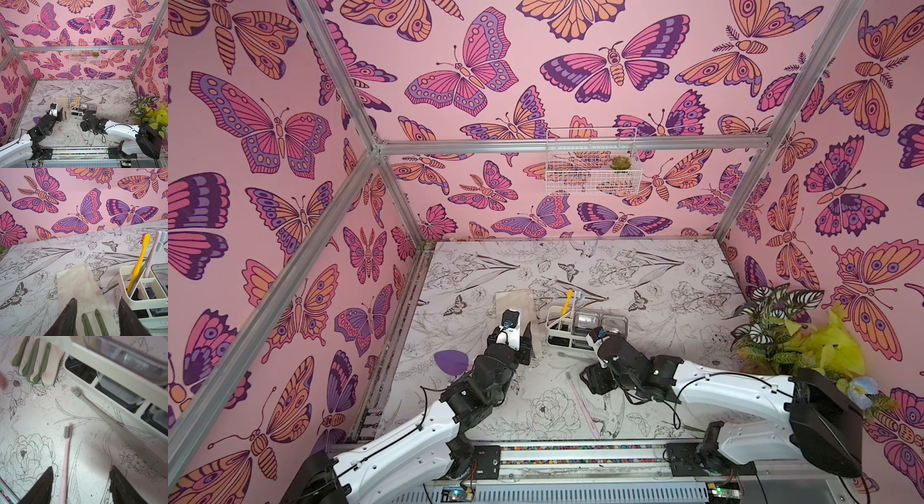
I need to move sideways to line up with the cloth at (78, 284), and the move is 6 centimeters left.
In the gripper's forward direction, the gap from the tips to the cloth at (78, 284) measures 17 centimeters.
